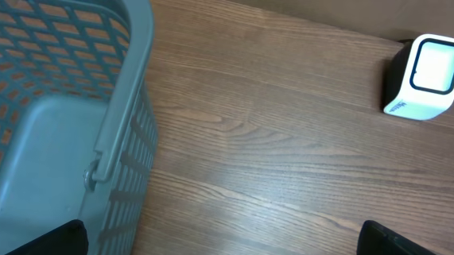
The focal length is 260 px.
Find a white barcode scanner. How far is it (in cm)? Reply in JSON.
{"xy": [424, 71], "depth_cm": 42.5}
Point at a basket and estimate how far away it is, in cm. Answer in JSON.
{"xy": [60, 127], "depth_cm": 45.6}
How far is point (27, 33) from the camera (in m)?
0.29
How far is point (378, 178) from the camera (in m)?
0.45
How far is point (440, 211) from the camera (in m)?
0.44
